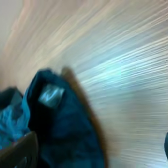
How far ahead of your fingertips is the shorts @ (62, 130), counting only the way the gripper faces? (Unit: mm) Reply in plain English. The approach-axis offset between the TCP and the shorts @ (62, 130) is 93 millimetres.
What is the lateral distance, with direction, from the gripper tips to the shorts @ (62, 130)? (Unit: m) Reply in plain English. To line the gripper up with the shorts @ (62, 130), it needs to move 0.060 metres to the left.
